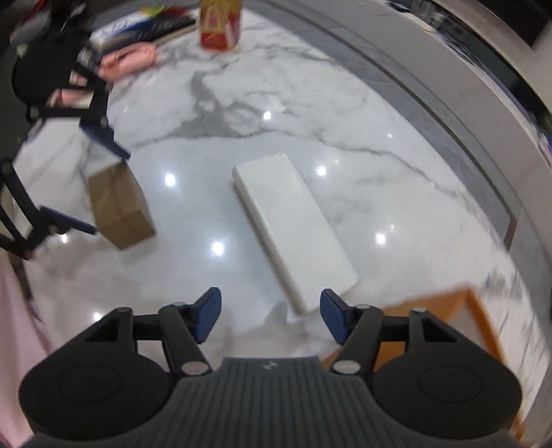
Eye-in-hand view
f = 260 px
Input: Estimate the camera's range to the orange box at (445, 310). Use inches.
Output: That's 5.6 in.
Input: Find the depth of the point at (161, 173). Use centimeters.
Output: That's 26.8 cm.
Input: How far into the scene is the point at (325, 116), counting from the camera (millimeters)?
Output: It's roughly 333 mm from the lens.
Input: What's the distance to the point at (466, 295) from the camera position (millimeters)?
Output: The point at (466, 295) sits about 140 mm away.
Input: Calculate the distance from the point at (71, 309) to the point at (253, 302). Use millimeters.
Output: ~196 mm
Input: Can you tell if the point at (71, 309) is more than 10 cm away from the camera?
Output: yes
